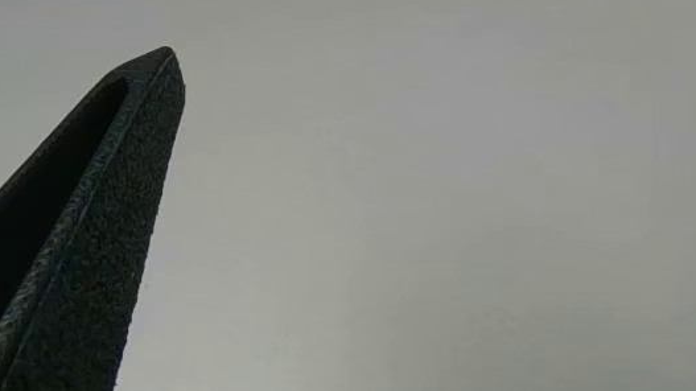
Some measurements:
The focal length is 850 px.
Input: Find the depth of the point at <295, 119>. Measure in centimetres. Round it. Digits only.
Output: 32
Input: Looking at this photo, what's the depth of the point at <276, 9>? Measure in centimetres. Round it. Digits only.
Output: 36
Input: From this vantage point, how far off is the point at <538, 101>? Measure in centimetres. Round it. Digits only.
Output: 31
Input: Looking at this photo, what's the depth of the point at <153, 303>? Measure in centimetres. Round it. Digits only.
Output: 27
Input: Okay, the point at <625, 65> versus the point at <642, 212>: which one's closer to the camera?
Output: point at <642, 212>
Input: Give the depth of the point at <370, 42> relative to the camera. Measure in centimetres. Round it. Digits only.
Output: 34
